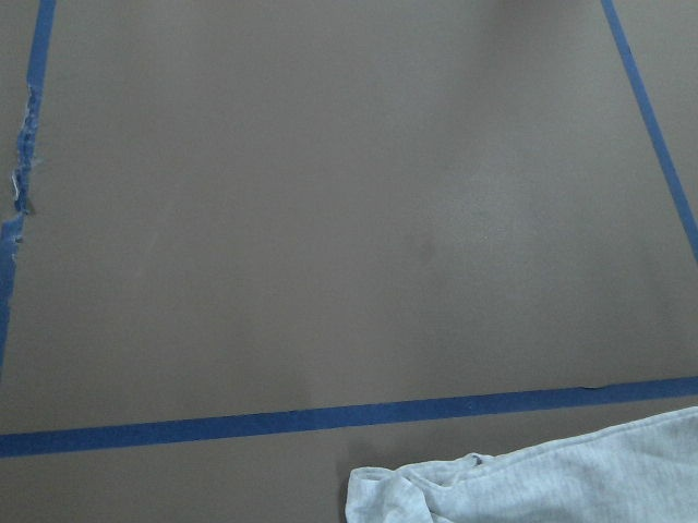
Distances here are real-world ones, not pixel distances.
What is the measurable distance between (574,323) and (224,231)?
0.203 m

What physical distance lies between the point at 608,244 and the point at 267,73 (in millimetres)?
237

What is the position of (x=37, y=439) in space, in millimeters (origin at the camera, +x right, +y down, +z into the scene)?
(-143, 80, 232)

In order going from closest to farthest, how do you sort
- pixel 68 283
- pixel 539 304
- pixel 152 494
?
pixel 152 494
pixel 68 283
pixel 539 304

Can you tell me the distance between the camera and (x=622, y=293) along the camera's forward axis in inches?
11.71

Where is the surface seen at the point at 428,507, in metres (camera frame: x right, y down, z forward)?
(0.036, 0.113, 0.235)

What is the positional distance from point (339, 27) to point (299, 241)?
0.531ft

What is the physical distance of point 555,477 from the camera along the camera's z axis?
0.249m

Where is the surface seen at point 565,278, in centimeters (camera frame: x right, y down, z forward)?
(12.6, 0.8, 29.6)

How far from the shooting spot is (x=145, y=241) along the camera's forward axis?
0.273 m

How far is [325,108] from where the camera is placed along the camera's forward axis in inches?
12.55

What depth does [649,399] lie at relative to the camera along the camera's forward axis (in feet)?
0.904

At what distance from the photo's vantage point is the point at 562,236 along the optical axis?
1.005 feet

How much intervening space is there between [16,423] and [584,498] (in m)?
0.271

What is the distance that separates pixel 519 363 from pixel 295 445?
0.126 metres

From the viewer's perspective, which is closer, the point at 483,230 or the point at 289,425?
the point at 289,425

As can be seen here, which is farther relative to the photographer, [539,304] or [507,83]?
[507,83]

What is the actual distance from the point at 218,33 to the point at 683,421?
0.355m

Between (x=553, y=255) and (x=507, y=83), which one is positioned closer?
(x=553, y=255)

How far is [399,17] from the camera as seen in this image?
35.5cm

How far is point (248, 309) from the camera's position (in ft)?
0.872

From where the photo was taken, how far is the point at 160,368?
25.0 centimetres

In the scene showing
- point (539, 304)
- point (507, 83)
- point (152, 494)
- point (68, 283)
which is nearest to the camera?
point (152, 494)
